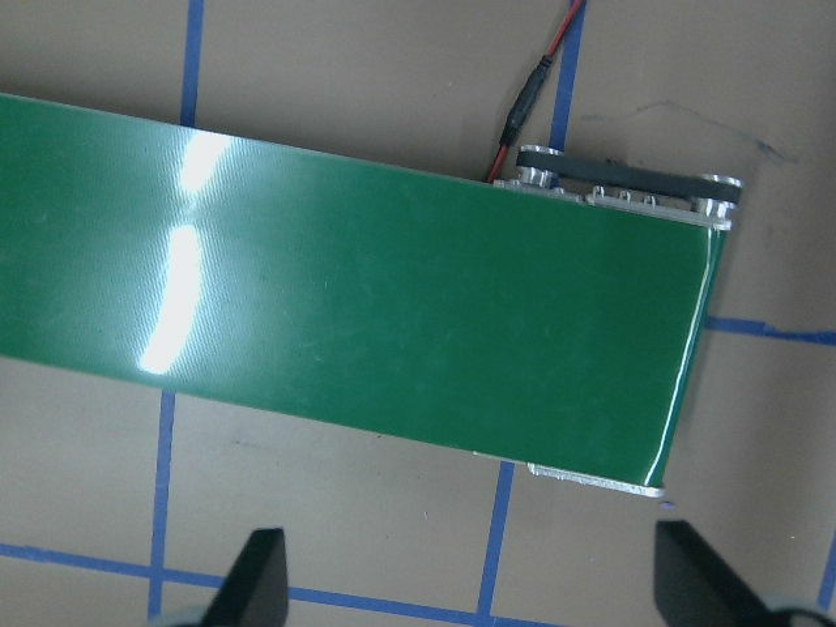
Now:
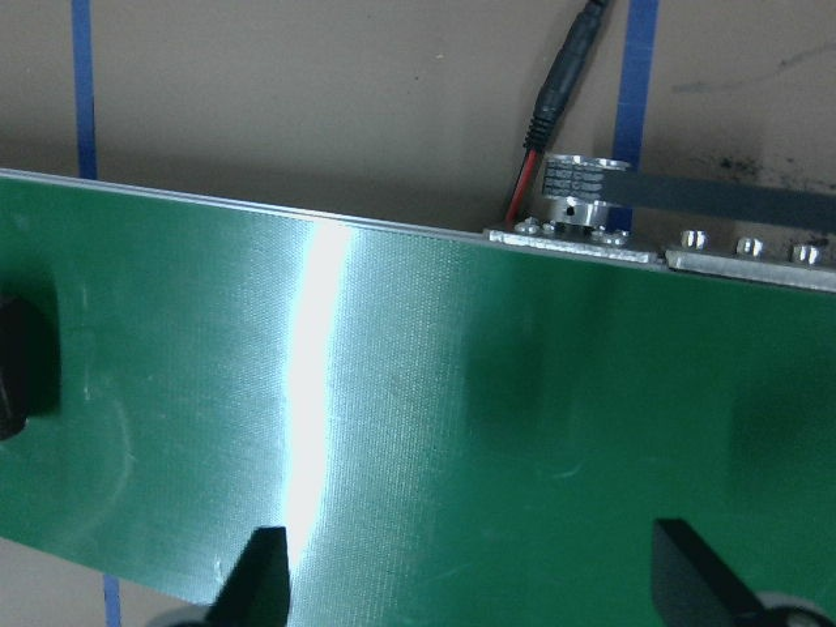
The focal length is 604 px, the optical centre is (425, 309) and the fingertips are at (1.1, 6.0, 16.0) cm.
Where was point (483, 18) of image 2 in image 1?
[477, 65]
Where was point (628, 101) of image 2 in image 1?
[558, 121]
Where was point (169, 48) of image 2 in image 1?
[261, 55]
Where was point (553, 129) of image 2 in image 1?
[516, 133]
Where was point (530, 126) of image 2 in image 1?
[504, 130]
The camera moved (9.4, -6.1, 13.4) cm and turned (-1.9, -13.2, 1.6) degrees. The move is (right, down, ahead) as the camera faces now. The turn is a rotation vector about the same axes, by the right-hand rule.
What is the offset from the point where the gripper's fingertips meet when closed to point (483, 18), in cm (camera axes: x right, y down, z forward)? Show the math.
Match in image 1: (477, 65)
Lens distortion: small
Corrected for the turn = (477, 65) rotated by (1.9, 13.2, -1.6) degrees = (617, 26)
Parallax in x = 617 − 483 = 134 px
Pixels from centre = 617 − 425 = 192 px
Depth = (focal length × move right − pixels from centre × move ahead) / parallax = (604 × 9.4 − 192 × 13.4) / 134 = (5677.6 − 2572.8) / 134 = 3104.8 / 134 = 23.2 cm
Right of the camera = (x − centre x) × depth / focal length = (483 − 425) × 23.2 / 604 = 2.2 cm
Down from the camera = (y − centre y) × depth / focal length = (18 − 309) × 23.2 / 604 = -11.2 cm
From the fingertips = (right, down, depth) − fingertips = (2.2, -11.2, 23.2) − (1.1, 6.0, 16.0) = (1.1, -17.2, 7.2) cm
Between the fingers? no
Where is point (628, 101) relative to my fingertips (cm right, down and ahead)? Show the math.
Match in image 1: (558, 121)
Lens distortion: small
Corrected for the turn = (558, 121) rotated by (1.9, 13.2, -1.6) degrees = (711, 76)
Parallax in x = 711 − 628 = 83 px
Pixels from centre = 711 − 425 = 286 px
Depth = (focal length × move right − pixels from centre × move ahead) / parallax = (604 × 9.4 − 286 × 13.4) / 83 = (5677.6 − 3832.4) / 83 = 1845.2 / 83 = 22.2 cm
Right of the camera = (x − centre x) × depth / focal length = (628 − 425) × 22.2 / 604 = 7.5 cm
Down from the camera = (y − centre y) × depth / focal length = (101 − 309) × 22.2 / 604 = -7.6 cm
From the fingertips = (right, down, depth) − fingertips = (7.5, -7.6, 22.2) − (1.1, 6.0, 16.0) = (6.4, -13.6, 6.2) cm
Between the fingers? no
